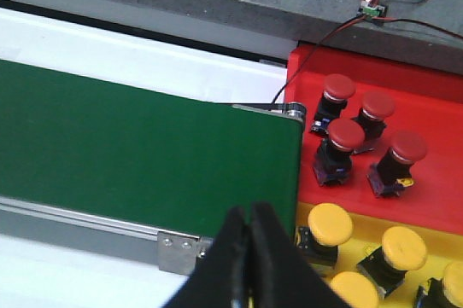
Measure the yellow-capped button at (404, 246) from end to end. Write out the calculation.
Physical size ≈ 3.6 cm
Edges: (404, 227), (404, 270)
Size in the image = 270 − 227 = 43 px
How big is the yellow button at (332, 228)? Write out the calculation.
Physical size ≈ 3.7 cm
Edges: (320, 204), (340, 243)
Size in the image = √((340 − 320)² + (243 − 204)²) = 44 px
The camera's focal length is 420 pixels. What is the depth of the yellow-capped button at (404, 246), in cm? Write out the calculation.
Depth = focal length × physical size / size in the image = 420 × 3.6 / 43 = 35.2 cm
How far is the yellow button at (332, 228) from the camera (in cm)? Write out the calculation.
Depth = focal length × physical size / size in the image = 420 × 3.7 / 44 = 35.3 cm
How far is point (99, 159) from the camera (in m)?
0.375
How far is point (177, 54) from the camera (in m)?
0.588
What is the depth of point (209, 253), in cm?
8.7
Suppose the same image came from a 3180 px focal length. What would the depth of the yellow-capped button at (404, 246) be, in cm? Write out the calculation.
Depth = focal length × physical size / size in the image = 3180 × 3.6 / 43 = 266.2 cm
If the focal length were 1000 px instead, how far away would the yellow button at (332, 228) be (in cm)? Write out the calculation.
Depth = focal length × physical size / size in the image = 1000 × 3.7 / 44 = 84.1 cm
